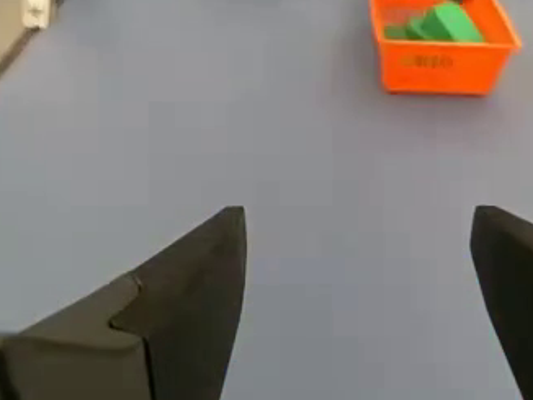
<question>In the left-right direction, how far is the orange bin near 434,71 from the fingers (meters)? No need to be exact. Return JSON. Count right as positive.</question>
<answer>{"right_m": 0.09}</answer>
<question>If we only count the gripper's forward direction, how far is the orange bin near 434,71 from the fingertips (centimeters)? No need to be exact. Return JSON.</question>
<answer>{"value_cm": 33}</answer>
